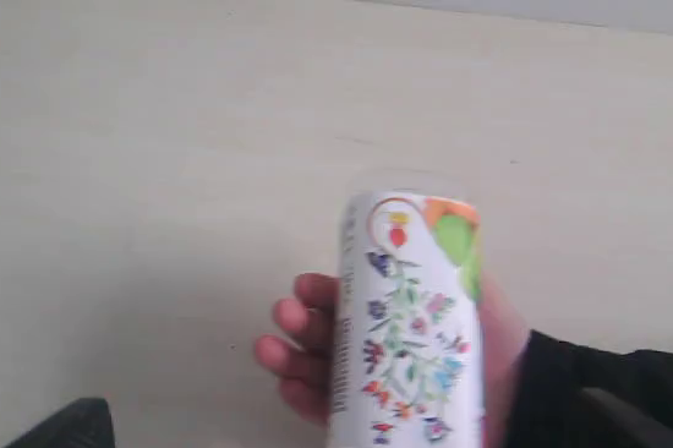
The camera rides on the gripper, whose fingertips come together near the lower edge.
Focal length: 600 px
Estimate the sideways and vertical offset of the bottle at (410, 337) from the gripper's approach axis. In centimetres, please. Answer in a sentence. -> The sideways and vertical offset from the gripper's axis to the bottle at (410, 337) is 2.8 cm right and 2.6 cm down.
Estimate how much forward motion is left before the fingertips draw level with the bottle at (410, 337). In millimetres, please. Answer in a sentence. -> For the fingertips to be even with the bottle at (410, 337), the arm must advance 95 mm.
